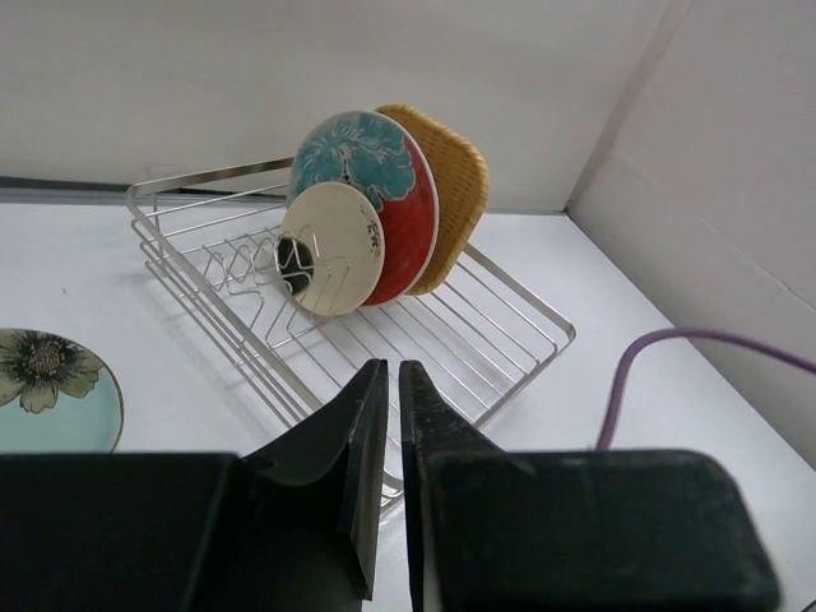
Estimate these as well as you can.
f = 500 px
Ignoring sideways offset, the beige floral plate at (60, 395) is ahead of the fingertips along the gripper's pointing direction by 12.8cm.
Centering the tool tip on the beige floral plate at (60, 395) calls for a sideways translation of 29.1cm left.
